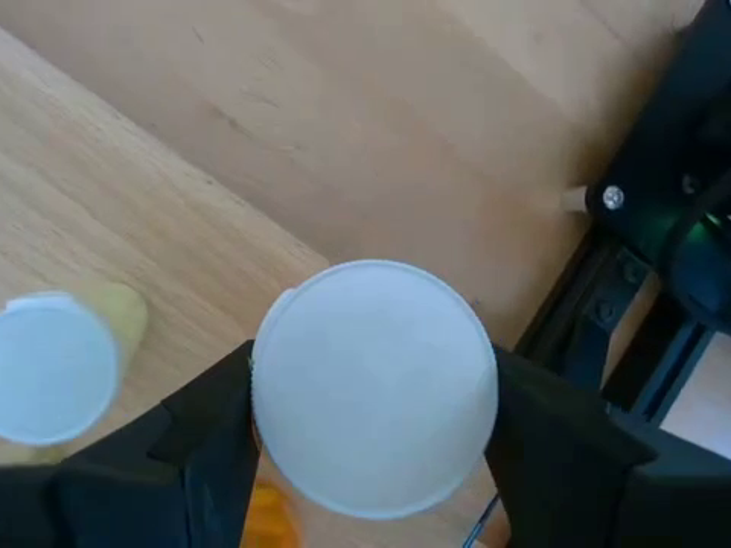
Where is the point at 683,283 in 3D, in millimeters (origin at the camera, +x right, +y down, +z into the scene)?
(142, 4, 232)

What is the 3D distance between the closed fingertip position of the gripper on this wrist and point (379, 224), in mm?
114

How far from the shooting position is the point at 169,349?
0.499ft

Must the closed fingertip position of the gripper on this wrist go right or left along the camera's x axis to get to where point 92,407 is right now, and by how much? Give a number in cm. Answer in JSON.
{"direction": "left", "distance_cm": 5.4}

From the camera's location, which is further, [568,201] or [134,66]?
[568,201]

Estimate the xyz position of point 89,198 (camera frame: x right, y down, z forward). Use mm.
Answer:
(-83, -23, 142)

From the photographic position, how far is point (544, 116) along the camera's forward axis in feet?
0.77

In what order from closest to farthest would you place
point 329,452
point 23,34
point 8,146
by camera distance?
point 329,452
point 8,146
point 23,34

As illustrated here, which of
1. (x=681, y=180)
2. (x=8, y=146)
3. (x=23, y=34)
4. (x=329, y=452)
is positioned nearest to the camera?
(x=329, y=452)

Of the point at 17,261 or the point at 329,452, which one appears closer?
the point at 329,452

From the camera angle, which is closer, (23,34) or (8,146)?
(8,146)

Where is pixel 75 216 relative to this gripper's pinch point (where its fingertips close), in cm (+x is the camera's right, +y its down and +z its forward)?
(-8.9, -3.5, 3.1)

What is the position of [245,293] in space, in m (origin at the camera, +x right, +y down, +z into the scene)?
(-0.039, 0.006, 0.158)

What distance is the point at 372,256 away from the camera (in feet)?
0.71

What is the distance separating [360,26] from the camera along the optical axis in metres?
0.20

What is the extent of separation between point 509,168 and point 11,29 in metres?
0.21

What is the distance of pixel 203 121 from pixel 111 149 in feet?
0.18

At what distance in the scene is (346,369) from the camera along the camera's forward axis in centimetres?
8.8

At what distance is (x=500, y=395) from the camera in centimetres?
9.4

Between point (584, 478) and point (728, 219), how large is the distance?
213mm

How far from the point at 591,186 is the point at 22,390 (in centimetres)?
21.6

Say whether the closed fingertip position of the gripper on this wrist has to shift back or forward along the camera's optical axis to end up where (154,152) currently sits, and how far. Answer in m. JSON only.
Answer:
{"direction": "forward", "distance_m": 0.037}

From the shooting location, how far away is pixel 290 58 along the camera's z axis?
198mm

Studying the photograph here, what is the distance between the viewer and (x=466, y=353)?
0.09 metres

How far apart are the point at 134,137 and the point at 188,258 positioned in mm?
39

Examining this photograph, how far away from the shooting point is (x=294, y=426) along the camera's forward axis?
85 mm

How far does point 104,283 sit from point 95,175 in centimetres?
3.3
